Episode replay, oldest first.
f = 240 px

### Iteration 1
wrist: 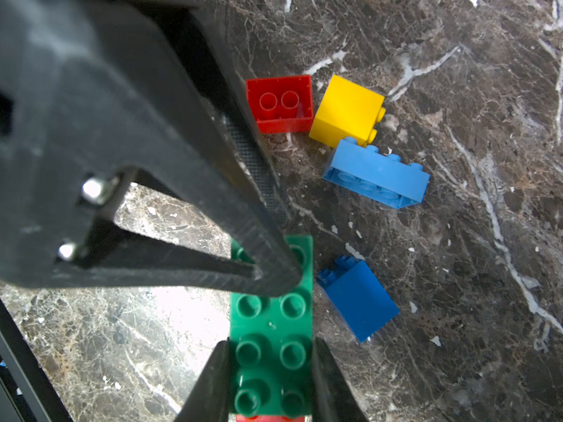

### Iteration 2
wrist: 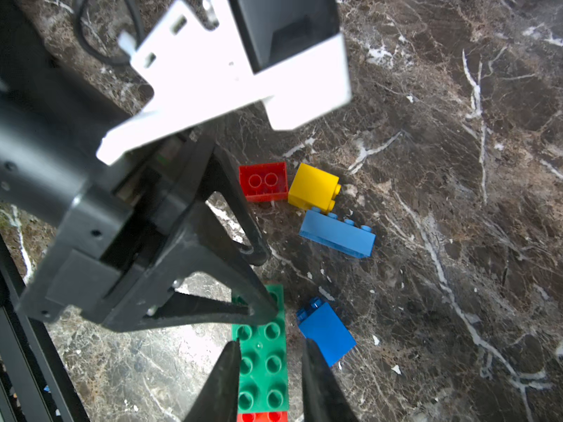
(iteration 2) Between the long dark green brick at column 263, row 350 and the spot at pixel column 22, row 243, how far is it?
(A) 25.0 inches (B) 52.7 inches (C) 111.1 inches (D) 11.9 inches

D

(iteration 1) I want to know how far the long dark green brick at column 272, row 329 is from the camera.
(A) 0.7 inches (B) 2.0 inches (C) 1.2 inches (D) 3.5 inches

D

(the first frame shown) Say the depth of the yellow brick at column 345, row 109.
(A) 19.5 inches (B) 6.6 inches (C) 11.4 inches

B

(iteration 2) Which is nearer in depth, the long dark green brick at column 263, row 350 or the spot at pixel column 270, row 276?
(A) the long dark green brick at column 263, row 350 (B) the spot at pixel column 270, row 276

A

